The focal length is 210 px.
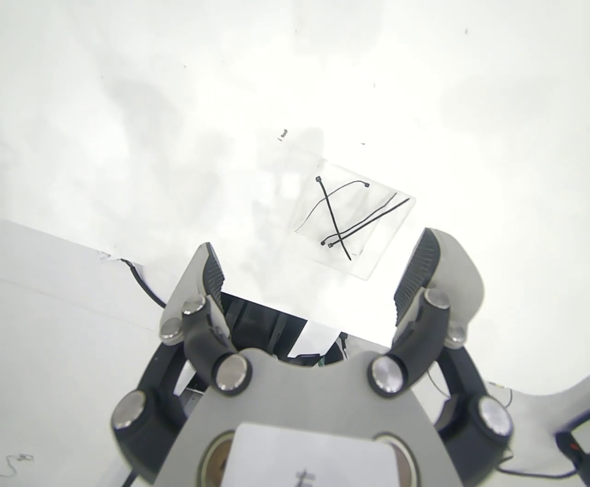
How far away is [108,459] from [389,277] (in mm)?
3027

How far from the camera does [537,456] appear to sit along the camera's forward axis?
1.457 m

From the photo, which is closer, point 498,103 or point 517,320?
point 498,103

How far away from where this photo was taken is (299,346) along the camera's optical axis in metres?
0.733

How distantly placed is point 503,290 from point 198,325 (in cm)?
32.7

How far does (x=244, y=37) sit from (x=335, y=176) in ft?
0.460

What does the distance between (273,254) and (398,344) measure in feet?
0.642

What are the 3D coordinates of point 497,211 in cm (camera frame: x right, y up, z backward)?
(19.3, 1.7, -21.6)

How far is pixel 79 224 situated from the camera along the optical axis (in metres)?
0.242

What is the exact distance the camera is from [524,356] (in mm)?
286

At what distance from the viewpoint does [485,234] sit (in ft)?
0.741

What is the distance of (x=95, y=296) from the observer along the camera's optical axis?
112.6cm

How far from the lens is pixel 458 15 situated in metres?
0.160

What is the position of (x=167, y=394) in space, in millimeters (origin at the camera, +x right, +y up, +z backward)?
(-49, -56, -69)

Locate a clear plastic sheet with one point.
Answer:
(383, 244)

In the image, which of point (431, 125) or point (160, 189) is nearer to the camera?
point (431, 125)

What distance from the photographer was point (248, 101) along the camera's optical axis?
0.624ft

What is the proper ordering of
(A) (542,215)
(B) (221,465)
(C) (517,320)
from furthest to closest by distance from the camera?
(C) (517,320) → (A) (542,215) → (B) (221,465)
